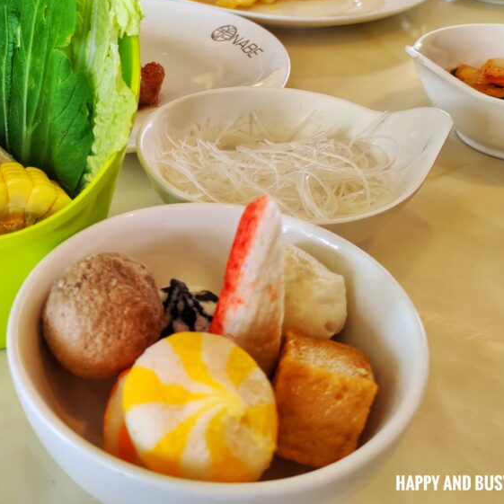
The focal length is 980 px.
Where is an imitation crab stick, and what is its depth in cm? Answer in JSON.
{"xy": [253, 284], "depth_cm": 36.4}
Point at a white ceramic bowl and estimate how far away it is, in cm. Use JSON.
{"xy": [282, 120], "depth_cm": 57.0}
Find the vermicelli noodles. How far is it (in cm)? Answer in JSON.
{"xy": [285, 169], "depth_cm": 52.9}
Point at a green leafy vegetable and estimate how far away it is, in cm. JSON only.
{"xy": [15, 43], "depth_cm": 44.0}
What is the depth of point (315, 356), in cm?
37.0
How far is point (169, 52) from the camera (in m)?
0.723
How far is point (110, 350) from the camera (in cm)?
37.0
